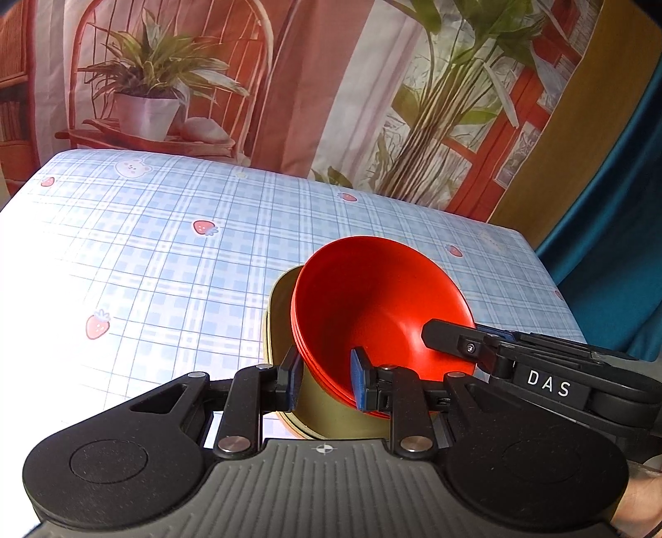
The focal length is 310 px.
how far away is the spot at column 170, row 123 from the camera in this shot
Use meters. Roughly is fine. 0.45 m
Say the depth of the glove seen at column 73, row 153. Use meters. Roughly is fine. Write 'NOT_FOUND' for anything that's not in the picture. NOT_FOUND
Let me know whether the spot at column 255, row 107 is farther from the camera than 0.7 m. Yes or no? No
